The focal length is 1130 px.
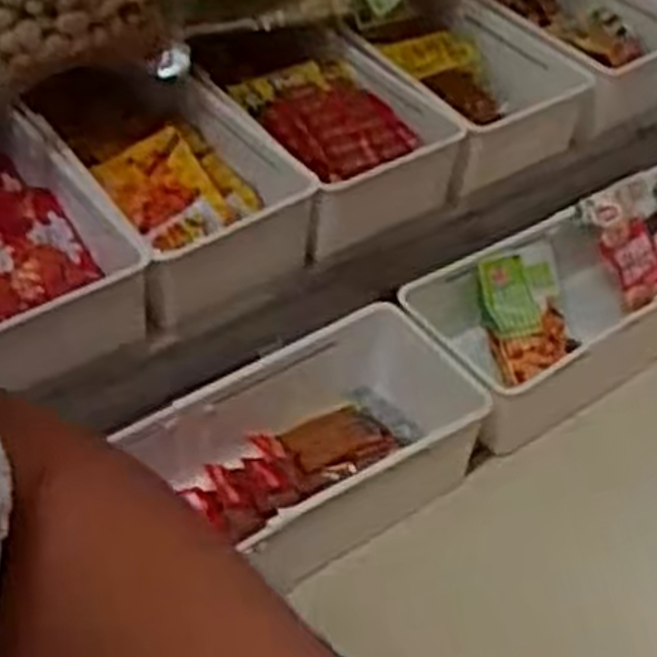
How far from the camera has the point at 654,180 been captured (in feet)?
3.47

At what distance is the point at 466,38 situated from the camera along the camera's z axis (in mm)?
983

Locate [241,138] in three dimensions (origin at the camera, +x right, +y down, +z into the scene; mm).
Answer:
(-66, -145, 861)

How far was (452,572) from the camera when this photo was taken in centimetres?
89.7

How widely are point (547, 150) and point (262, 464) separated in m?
0.36

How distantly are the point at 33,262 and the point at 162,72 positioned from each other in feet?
0.53

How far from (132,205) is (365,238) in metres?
0.18

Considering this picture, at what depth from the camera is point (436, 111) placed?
879mm

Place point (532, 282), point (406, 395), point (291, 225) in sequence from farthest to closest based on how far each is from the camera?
point (532, 282), point (406, 395), point (291, 225)

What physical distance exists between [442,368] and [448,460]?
7.2 cm

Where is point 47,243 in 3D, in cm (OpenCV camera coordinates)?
(-20.2, -6.2, 82.8)

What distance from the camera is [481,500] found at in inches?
36.25

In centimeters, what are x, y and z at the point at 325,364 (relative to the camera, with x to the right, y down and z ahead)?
(-0.2, 2.8, 89.4)

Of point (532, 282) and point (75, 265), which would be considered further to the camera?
point (532, 282)

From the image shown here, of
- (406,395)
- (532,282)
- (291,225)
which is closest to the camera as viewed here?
(291,225)

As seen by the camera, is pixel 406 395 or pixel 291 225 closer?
pixel 291 225

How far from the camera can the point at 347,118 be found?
2.943 ft

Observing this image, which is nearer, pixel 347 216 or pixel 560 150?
pixel 347 216

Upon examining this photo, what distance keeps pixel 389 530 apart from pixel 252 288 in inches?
8.34

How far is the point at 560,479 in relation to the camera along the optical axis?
94.6 centimetres

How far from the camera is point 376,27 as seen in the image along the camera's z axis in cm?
96.8

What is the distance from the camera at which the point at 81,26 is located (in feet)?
2.46

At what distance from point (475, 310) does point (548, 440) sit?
128 mm
